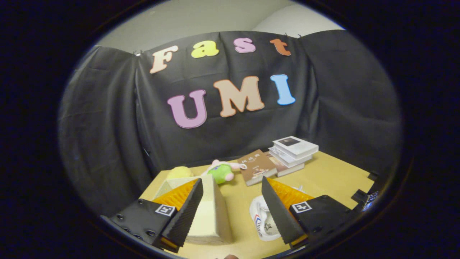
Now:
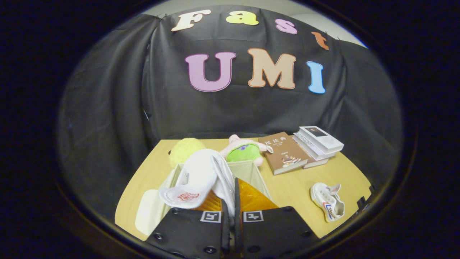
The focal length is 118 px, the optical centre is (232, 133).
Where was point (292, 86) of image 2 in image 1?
[261, 106]
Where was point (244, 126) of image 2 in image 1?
[228, 151]
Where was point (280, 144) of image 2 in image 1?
[253, 160]
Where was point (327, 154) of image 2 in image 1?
[299, 159]
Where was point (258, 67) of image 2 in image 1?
[225, 98]
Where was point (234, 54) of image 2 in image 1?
[204, 91]
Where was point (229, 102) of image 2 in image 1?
[210, 133]
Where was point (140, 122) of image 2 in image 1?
[142, 157]
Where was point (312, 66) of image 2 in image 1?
[276, 80]
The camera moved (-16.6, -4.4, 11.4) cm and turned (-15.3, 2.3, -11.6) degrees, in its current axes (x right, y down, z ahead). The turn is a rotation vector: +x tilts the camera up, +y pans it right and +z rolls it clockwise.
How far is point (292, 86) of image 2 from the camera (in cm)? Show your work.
Same point in image 1: (261, 106)
Lens distortion: too large to triangulate
Depth by eye: about 70.4 cm
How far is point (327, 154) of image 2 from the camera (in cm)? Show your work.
Same point in image 1: (299, 159)
Lens distortion: too large to triangulate
Depth by eye: about 42.7 cm
